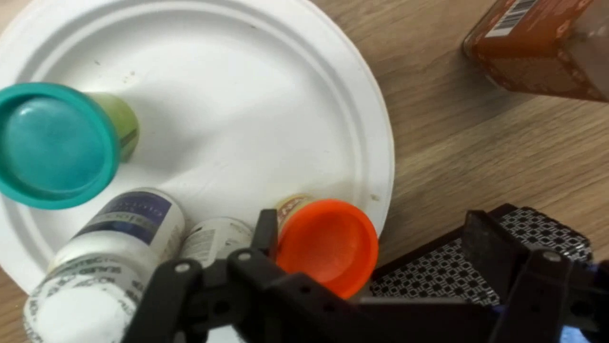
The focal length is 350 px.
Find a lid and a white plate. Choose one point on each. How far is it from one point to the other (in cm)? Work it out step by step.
Lid: pixel (60, 154), depth ≈ 14.3 cm
White plate: pixel (240, 74), depth ≈ 19.0 cm
Gap in the image plane ≈ 7.9 cm
Depth gap = 19.0 - 14.3 = 4.7 cm
Distance = sqrt(gap in the image plane^2 + depth gap^2) = sqrt(7.9^2 + 4.7^2) = 9.2 cm
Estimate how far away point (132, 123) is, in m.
0.181
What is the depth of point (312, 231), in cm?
16.7
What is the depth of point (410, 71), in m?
0.204
